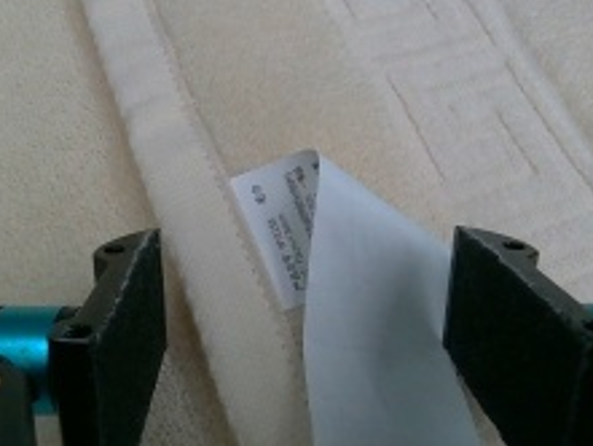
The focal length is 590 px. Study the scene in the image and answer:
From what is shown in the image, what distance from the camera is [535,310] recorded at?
0.078 m

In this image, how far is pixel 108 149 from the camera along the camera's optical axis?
0.422ft

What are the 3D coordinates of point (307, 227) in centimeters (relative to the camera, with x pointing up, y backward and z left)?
(-0.1, -11.0, -0.2)

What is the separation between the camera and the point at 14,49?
138 mm

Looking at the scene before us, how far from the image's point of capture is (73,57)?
5.48 inches

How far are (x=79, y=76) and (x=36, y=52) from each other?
1.3 cm

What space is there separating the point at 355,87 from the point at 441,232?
43 mm

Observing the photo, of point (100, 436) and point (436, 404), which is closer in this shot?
point (100, 436)

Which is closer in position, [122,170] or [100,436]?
[100,436]

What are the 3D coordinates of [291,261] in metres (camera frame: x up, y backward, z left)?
(-0.007, -0.103, 0.001)

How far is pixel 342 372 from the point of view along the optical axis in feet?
0.310

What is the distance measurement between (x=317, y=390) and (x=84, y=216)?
6.2 centimetres

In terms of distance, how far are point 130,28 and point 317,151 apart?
5.8 cm

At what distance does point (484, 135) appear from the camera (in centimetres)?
14.6

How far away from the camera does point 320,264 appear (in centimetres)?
10.1

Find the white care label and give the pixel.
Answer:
(376,401)

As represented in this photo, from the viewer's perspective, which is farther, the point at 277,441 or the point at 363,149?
the point at 363,149

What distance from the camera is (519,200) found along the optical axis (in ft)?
0.455
